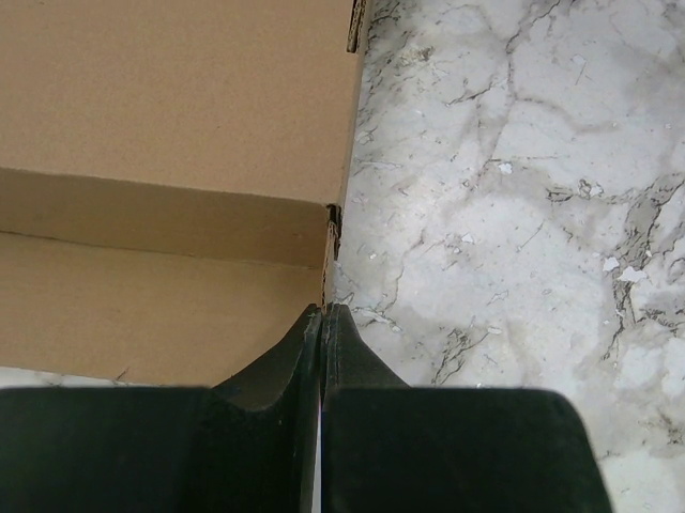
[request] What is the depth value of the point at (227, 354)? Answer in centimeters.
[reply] 17.5 cm
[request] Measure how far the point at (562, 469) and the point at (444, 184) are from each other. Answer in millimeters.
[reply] 190 mm
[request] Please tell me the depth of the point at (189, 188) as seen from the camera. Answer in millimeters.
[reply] 132 mm
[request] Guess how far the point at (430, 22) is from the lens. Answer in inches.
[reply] 9.3 in
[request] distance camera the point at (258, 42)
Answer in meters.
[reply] 0.149 m
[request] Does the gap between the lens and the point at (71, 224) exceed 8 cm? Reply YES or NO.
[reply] YES
